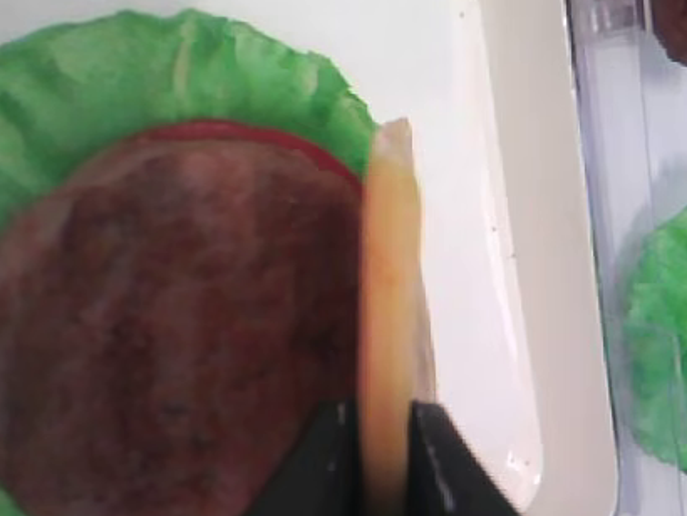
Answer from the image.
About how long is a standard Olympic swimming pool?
A standard Olympic swimming pool is 50 metres long.
the slice at pixel [386, 369] or the spot at [91, 173] nearer to camera
Use a full sentence.
In the comparison between the slice at pixel [386, 369] and the spot at [91, 173], the closer to the camera is the slice at pixel [386, 369].
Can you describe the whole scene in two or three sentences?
A dark gripper holds a thin yellowish piece above a white tray. In the tray, a round brown patty lies on a red layer and a green leaf that looks like lettuce. Another green leaf and part of a brown item can be seen at the right edge, beyond a clear plastic rim.
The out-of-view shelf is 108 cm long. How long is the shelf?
The shelf is 108 cm long.
Roughly how far is the spot at [619, 165] from the slice at pixel [386, 369] in the actual scene? Use a full sentence.
The estimated distance from the slice at pixel [386, 369] to the spot at [619, 165] is 17.5 cm.
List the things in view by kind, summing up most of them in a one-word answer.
Food
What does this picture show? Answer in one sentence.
It shows a gripper holding a thin yellowish piece over a brown patty and a green leaf in a white tray.
camera to the spot at [123, 34] distance pls
Use a full sentence.
The camera's distance to the spot at [123, 34] comes out to 16.0 cm.
If I'm looking through this camera, how far away is the spot at [619, 165]? Use a full sentence.
The camera sees the spot at [619, 165] at a depth of 24.7 cm.
